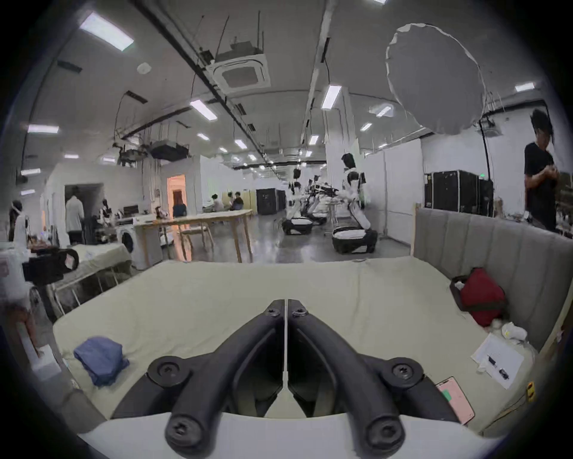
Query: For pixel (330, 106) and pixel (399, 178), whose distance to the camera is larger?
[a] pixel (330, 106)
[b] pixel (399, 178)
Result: a
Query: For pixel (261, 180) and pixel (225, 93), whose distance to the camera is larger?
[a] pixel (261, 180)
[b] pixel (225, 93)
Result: a
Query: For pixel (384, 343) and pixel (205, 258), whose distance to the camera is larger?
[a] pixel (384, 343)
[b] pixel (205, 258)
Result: b
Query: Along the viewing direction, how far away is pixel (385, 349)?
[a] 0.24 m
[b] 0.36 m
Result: b
